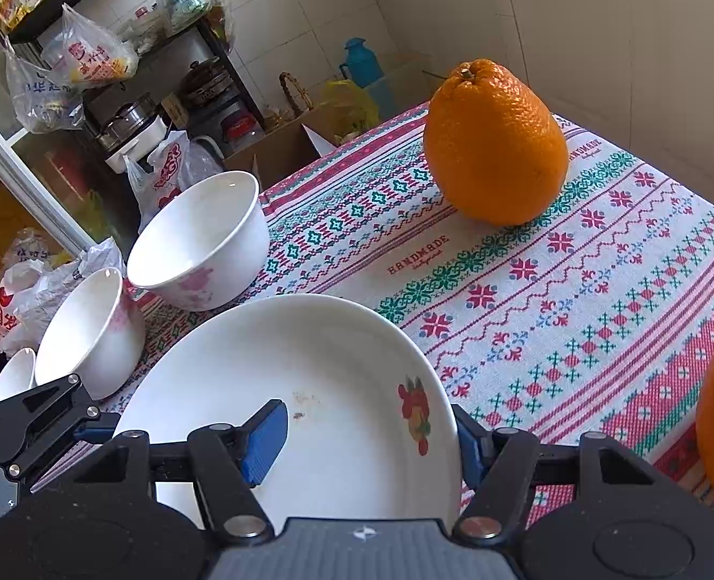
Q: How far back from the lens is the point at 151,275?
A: around 26.1 centimeters
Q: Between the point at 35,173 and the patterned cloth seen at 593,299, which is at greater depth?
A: the point at 35,173
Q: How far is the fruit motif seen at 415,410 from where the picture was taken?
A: around 13.5 centimeters
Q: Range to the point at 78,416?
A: around 17.9 centimeters
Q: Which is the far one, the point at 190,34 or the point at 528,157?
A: the point at 190,34
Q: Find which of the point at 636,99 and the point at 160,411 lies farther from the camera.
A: the point at 636,99
